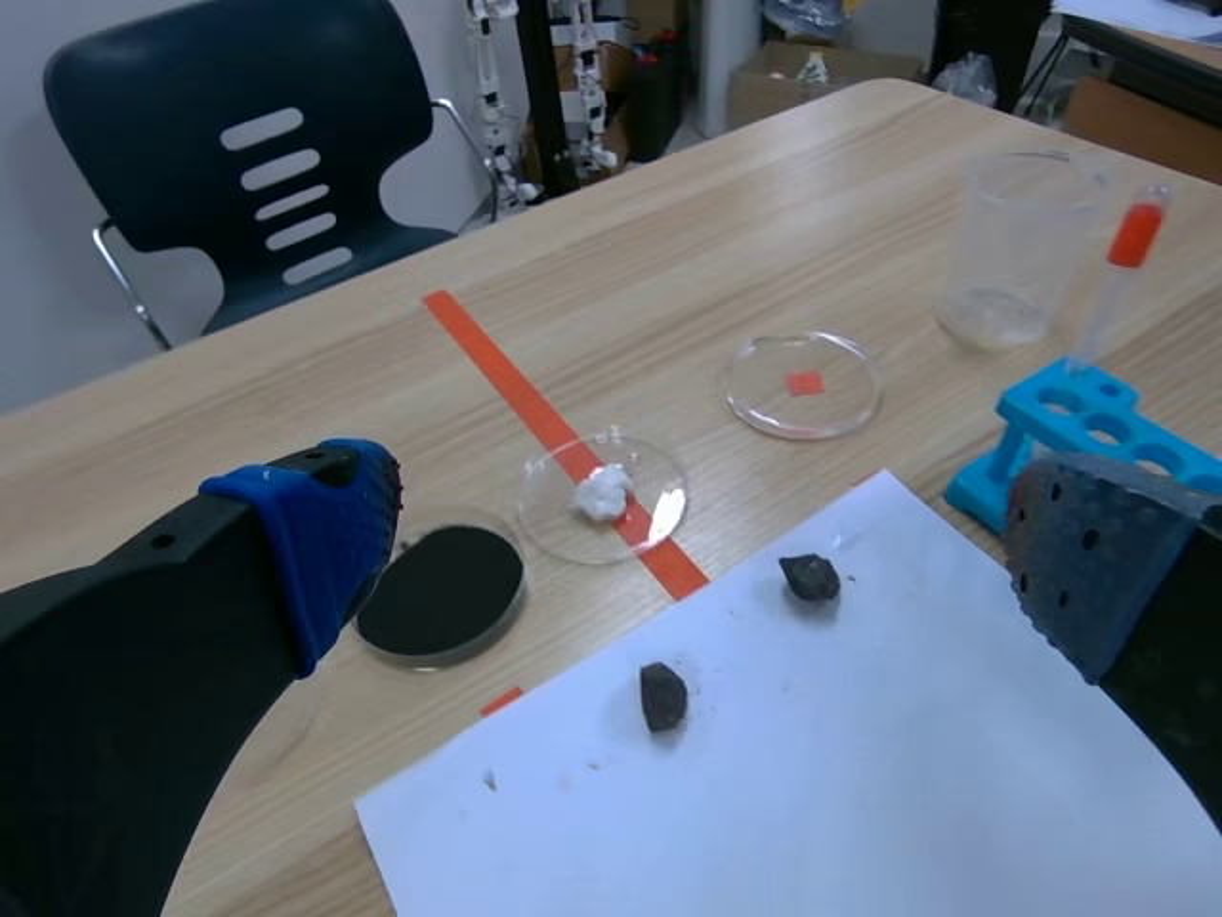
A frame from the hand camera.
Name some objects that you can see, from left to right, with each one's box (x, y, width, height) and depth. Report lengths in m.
- black chair: [44, 0, 452, 350]; 1.010 m
- petri dish with black powder: [355, 508, 170, 161]; 0.369 m
- white paper sheet: [357, 474, 865, 443]; 0.309 m
- clear glass petri dish: [517, 428, 172, 137]; 0.405 m
- cardboard box: [523, 105, 105, 80]; 2.373 m
- cardboard box: [554, 42, 80, 59]; 2.270 m
- white cotton ball: [571, 464, 61, 58]; 0.389 m
- black stone: [640, 663, 47, 71]; 0.306 m
- clear glass petri dish: [722, 332, 160, 107]; 0.452 m
- cardboard box: [727, 42, 195, 88]; 2.196 m
- black stone: [779, 554, 61, 48]; 0.339 m
- clear beaker: [936, 151, 170, 199]; 0.402 m
- blue test tube rack: [947, 359, 275, 176]; 0.319 m
- cardboard box: [1064, 76, 158, 107]; 0.881 m
- test tube: [1067, 185, 105, 189]; 0.269 m

